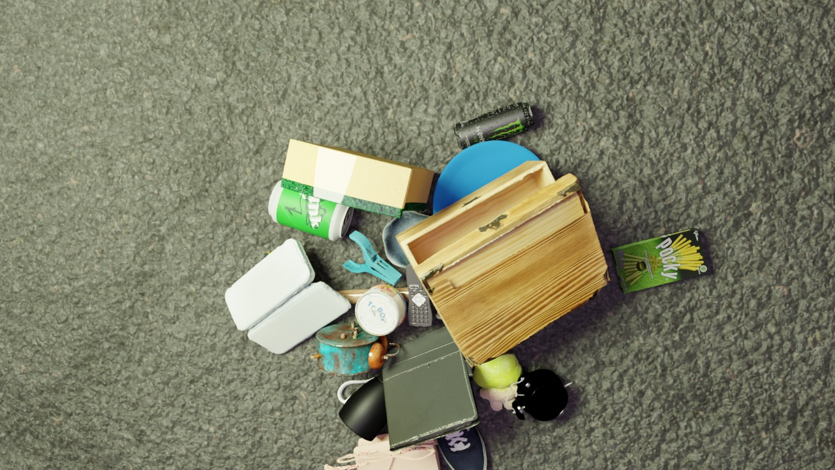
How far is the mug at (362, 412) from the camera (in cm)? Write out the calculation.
Edge pixels: (371, 378), (370, 440)
Real size ≈ 11.8 cm
Apparent size = sqrt((371 - 370)^2 + (440 - 378)^2) = 62 px
Focal length ≈ 600 px
Distance = focal length * real size / apparent size = 600 * 11.8 / 62 = 114.2 cm
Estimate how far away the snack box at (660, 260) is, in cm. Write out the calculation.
Edge pixels: (617, 271), (702, 250)
Real size ≈ 15.7 cm
Apparent size = sqrt((702 - 617)^2 + (271 - 250)^2) = 88 px
Distance = focal length * real size / apparent size = 600 * 15.7 / 88 = 107.0 cm
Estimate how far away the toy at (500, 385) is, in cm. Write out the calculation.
Edge pixels: (497, 356), (497, 411)
Real size ≈ 10.1 cm
Apparent size = 411 - 356 = 55 px
Distance = focal length * real size / apparent size = 600 * 10.1 / 55 = 110.2 cm
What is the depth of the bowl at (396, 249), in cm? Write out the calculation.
Edge pixels: (413, 210), (391, 263)
Real size ≈ 10.5 cm
Apparent size = sqrt((413 - 391)^2 + (263 - 210)^2) = 57 px
Distance = focal length * real size / apparent size = 600 * 10.5 / 57 = 110.5 cm
